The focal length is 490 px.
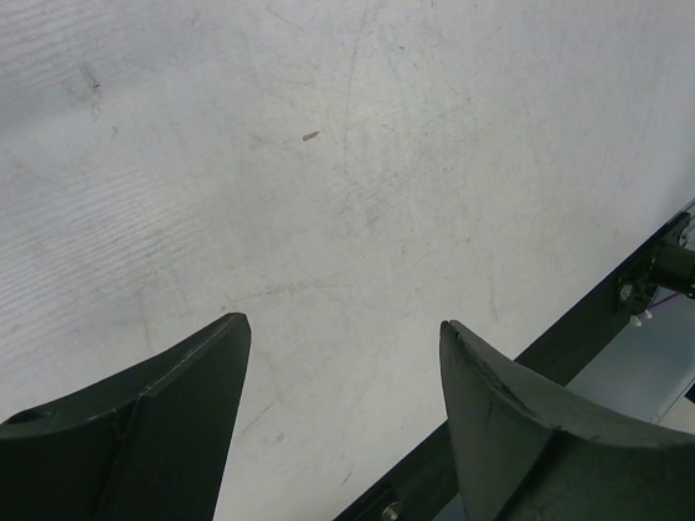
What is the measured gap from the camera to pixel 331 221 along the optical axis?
344mm

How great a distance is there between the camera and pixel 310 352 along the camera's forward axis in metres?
0.373

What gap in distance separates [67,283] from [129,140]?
81mm

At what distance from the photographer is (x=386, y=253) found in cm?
38.6

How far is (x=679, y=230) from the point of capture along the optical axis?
0.711 metres

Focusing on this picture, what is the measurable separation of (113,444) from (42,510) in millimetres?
13

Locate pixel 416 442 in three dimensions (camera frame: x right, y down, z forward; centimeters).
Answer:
(7.2, 18.8, 49.9)

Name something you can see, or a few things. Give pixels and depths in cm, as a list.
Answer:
- desk [338, 119]: 32.0 cm

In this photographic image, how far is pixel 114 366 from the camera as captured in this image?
0.285 metres

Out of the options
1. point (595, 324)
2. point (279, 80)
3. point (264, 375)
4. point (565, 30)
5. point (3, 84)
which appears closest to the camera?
point (3, 84)

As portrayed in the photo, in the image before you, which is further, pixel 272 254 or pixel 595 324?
pixel 595 324

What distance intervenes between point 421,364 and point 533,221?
0.608 ft

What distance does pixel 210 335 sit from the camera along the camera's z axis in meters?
0.122

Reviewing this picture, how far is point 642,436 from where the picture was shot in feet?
0.206

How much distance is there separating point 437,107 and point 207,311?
222 millimetres

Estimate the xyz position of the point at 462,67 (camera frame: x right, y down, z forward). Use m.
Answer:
(0.087, -0.146, 0.369)

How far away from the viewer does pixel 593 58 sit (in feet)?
1.521

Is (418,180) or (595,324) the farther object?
(595,324)
